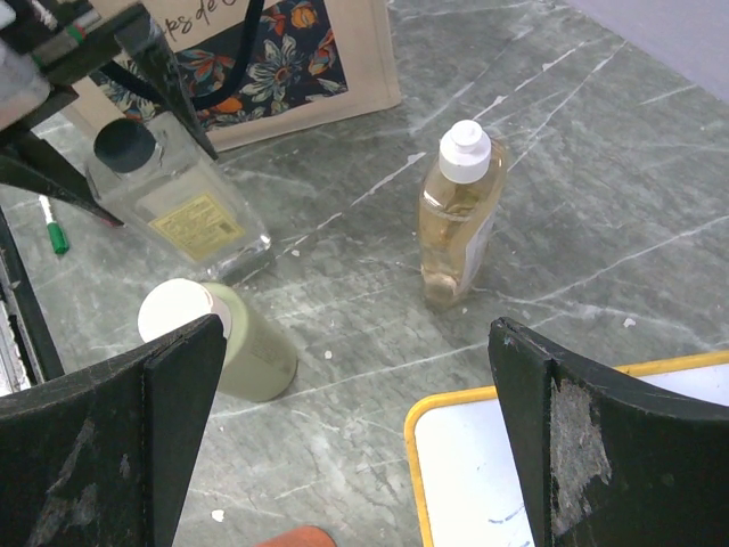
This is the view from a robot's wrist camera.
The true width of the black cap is 34 mm.
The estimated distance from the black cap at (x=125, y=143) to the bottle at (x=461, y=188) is 215 mm.
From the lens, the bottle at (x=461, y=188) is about 277 mm away.
